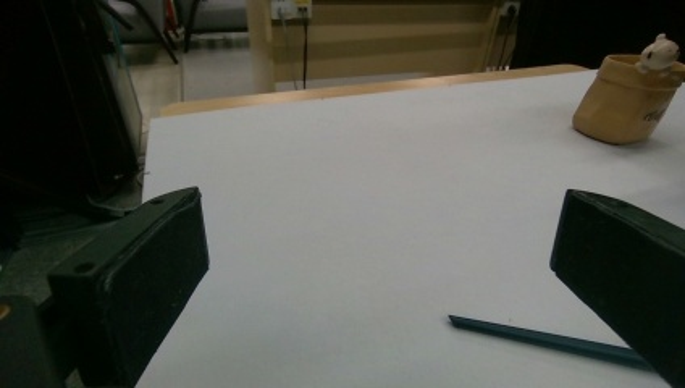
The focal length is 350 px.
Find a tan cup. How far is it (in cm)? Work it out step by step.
Pixel: (626, 101)
Edges: (599, 70), (667, 110)
Apparent size = √((667 - 599)² + (110 - 70)²) = 79 px
Physical size ≈ 7.9 cm
Distance = focal length · physical size / apparent size = 350 · 7.9 / 79 = 35.0 cm
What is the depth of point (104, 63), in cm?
117.8
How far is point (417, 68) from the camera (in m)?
1.806
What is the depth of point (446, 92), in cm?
49.1
